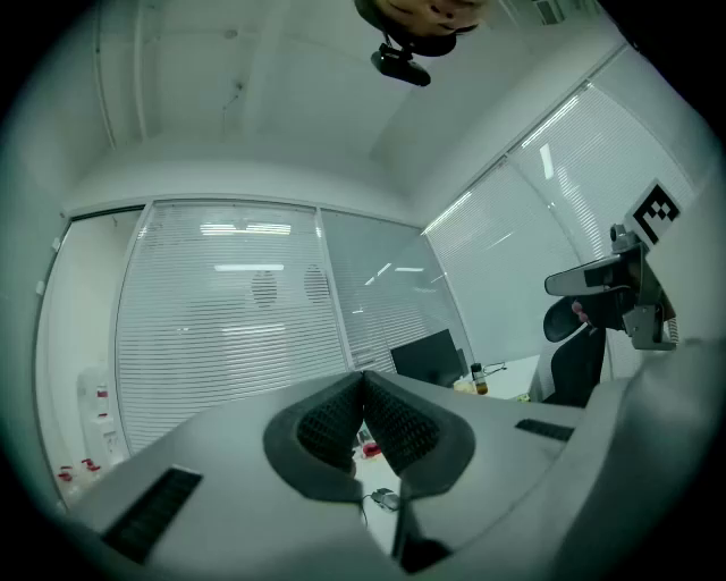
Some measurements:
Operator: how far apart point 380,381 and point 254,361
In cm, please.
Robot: 95.0
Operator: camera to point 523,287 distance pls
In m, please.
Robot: 1.231
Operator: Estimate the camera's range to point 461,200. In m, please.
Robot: 1.759
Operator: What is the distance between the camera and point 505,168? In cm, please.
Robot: 128.1
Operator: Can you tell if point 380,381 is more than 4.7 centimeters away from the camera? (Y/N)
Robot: Y.
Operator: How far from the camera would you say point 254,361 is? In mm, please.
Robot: 769
